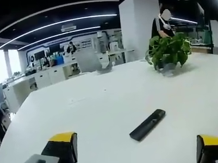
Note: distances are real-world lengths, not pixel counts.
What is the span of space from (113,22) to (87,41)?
5.098 feet

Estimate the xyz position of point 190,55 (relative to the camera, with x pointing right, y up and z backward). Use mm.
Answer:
(1002, 334, -1141)

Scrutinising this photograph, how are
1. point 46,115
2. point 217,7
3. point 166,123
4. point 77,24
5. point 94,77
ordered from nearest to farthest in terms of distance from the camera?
point 166,123
point 46,115
point 94,77
point 217,7
point 77,24

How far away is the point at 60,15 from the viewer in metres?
3.475

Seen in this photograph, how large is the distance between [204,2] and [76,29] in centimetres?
560.6

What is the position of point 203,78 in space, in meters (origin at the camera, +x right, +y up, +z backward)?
(0.537, 0.013, -0.500)

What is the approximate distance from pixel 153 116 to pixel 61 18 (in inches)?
185.09

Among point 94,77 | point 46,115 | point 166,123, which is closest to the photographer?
point 166,123

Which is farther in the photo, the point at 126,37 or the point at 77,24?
the point at 77,24

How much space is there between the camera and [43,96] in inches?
31.95

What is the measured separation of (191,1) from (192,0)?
0.052 metres

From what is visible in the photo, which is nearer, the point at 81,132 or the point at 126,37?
the point at 81,132

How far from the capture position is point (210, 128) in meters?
0.209

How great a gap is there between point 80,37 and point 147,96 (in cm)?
565.5

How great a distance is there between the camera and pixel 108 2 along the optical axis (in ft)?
10.260

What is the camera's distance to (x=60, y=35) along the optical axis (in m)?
5.155

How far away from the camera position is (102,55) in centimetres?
281.4

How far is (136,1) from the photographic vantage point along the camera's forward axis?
2.475 meters

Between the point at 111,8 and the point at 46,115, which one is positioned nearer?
the point at 46,115

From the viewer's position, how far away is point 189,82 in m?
0.513

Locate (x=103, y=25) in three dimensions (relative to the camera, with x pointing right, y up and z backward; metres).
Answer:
(-0.385, 2.689, -5.134)

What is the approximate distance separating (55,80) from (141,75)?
2.274m

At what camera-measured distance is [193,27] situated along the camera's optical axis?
370.7cm
